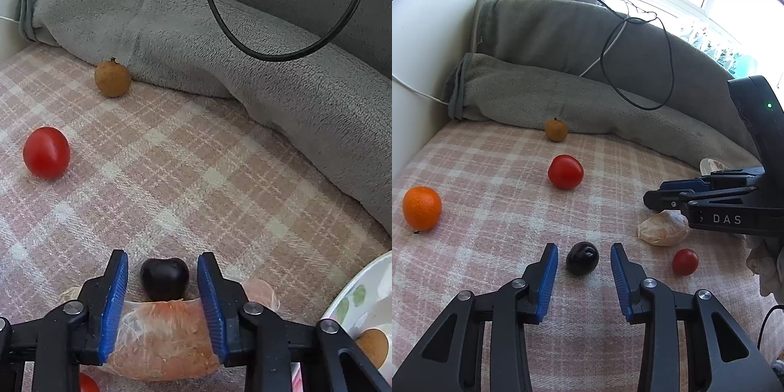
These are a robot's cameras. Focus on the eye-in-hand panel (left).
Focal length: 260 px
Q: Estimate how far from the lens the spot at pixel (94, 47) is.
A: about 18.8 centimetres
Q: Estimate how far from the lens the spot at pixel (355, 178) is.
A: about 13.9 centimetres
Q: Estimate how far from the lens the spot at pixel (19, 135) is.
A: about 16.3 centimetres
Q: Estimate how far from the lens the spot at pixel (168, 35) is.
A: about 15.8 centimetres
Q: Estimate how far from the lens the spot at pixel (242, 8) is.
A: about 13.7 centimetres
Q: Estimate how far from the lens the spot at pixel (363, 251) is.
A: about 14.3 centimetres
